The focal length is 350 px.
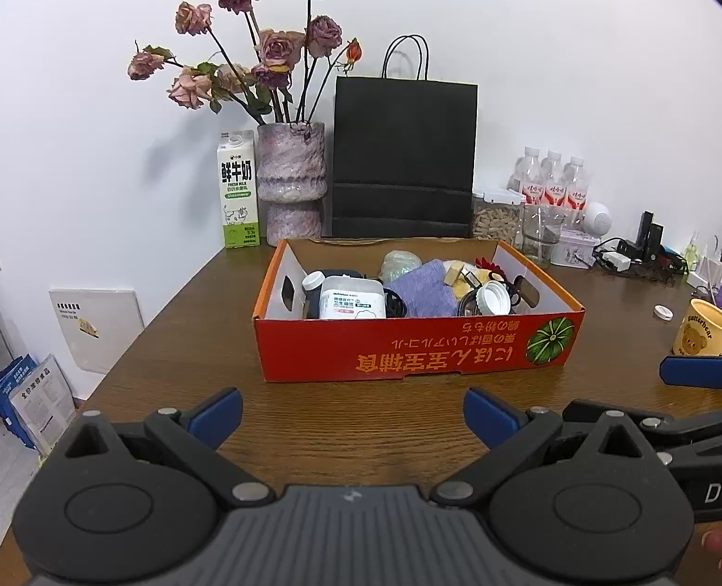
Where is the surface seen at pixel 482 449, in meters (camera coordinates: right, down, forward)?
(0.098, 0.125, 0.247)

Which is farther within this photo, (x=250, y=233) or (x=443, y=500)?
(x=250, y=233)

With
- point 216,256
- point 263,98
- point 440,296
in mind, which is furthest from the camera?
point 216,256

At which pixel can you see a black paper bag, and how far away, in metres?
(404,160), 0.587 metres

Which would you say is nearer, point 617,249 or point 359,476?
point 359,476

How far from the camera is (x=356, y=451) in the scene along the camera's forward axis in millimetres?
250

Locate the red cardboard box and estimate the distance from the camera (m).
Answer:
(418, 351), 0.308 m

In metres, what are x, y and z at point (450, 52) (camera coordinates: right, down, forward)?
(0.187, -0.499, 0.578)

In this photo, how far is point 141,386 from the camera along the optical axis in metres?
0.30

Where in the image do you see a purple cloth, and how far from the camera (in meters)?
[427, 290], 0.407 meters

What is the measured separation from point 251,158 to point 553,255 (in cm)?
62.3

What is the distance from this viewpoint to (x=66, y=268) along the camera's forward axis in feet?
2.65

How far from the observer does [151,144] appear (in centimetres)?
66.8

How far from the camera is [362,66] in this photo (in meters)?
0.60

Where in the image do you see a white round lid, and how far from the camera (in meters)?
(493, 298), 0.358 meters

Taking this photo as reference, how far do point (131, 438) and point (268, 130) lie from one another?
23.18 inches

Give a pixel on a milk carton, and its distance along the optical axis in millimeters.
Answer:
[237,190], 625 millimeters

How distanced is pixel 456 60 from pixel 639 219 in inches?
24.97

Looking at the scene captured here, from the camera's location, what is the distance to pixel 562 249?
2.042 ft

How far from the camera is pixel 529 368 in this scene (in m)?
0.34

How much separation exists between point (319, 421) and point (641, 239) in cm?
94.9

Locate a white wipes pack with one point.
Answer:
(352, 303)

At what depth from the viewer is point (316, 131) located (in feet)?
1.89
